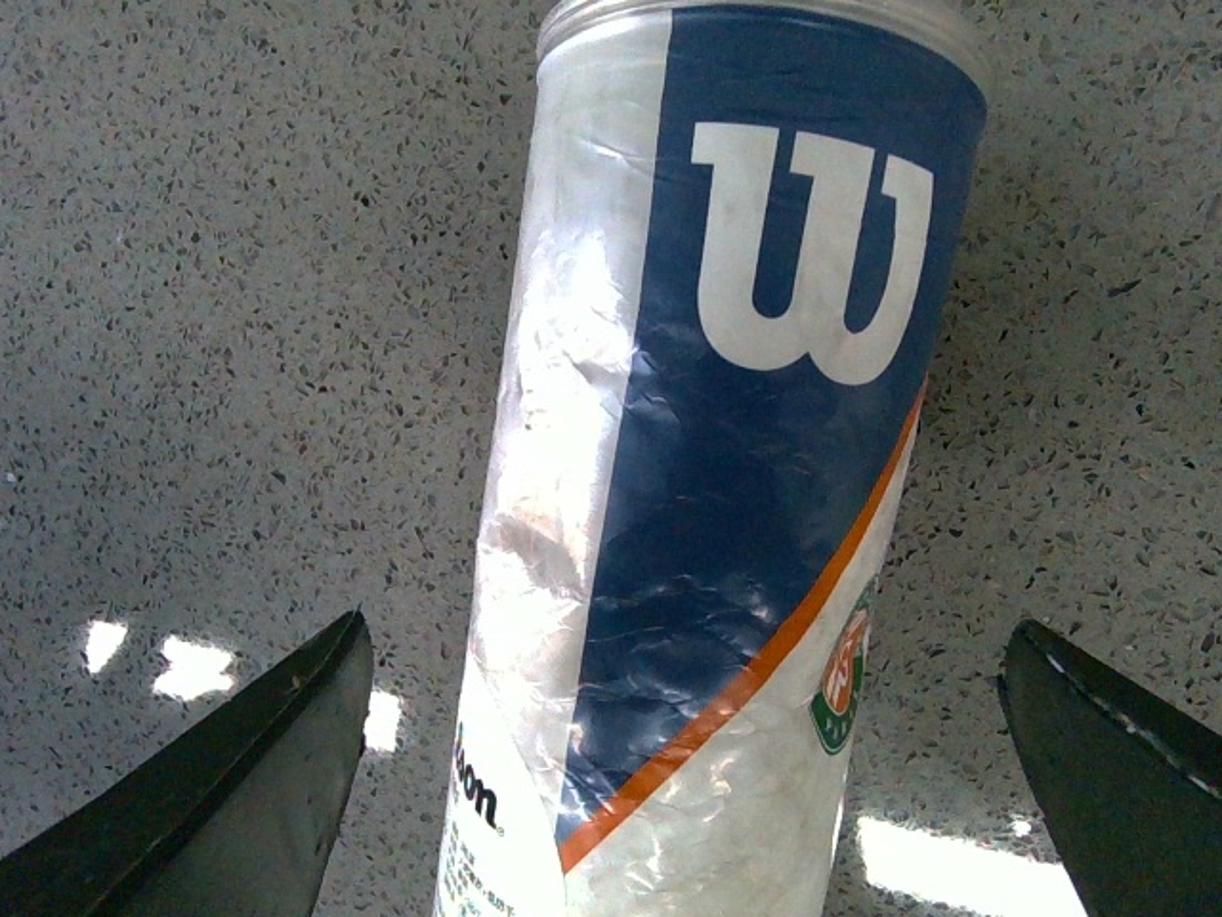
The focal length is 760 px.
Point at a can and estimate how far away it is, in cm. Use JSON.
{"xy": [726, 480], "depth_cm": 9.8}
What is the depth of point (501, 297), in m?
0.177
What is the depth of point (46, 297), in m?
0.206
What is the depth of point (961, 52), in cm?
9.9
